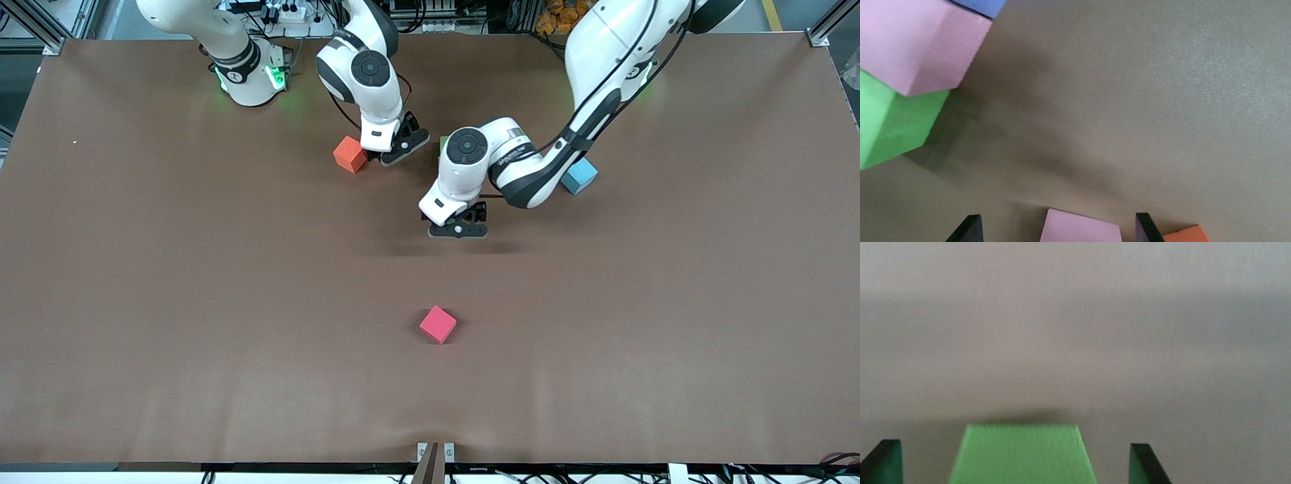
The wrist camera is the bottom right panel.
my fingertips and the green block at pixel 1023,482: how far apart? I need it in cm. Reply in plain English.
From the end effector fingertips to the green block at pixel 1023,482 it is 1.7 cm.
